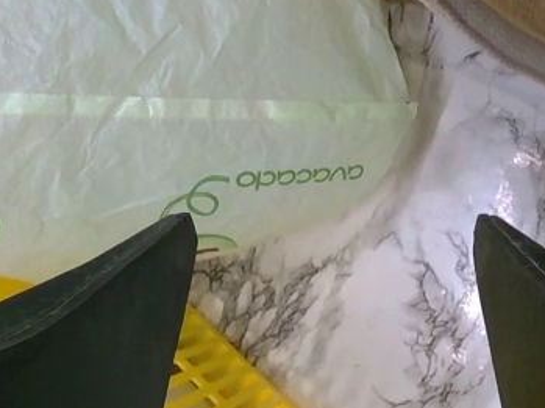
Q1. Distance of the point at (244,75) from the lens? (in centimetres)
A1. 29.2cm.

Q2. is the point at (124,135) more distant from the lens than the point at (47,396)
Return a boolean.
A2. True

Q3. How far from the camera would you say the point at (452,282) is? (in centimetres)
A3. 37.1cm.

Q4. Depth estimate for the point at (216,71), please. (in centimetres)
A4. 28.7cm.

Q5. Guess how far the point at (146,91) is from the lens. (in centimetres)
A5. 27.7cm.

Q6. What is the depth value of the point at (320,47)? (in centimetres)
A6. 30.8cm.

Q7. How far does the point at (47,396) sit from the point at (216,71)? (in centimetres)
A7. 21.7cm.

